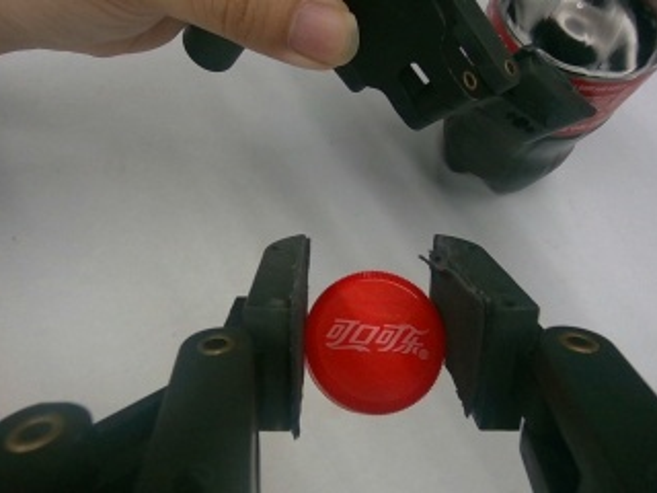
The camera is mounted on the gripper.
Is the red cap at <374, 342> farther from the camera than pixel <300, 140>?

nope

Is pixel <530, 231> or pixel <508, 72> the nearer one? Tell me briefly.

Going with pixel <508, 72>.

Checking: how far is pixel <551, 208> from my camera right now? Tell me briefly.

Roughly 228 mm from the viewpoint.

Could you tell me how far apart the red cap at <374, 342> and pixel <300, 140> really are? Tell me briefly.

Around 183 mm, point to point.

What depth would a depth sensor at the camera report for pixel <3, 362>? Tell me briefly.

Close to 213 mm.

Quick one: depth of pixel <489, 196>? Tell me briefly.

Somewhere near 231 mm.

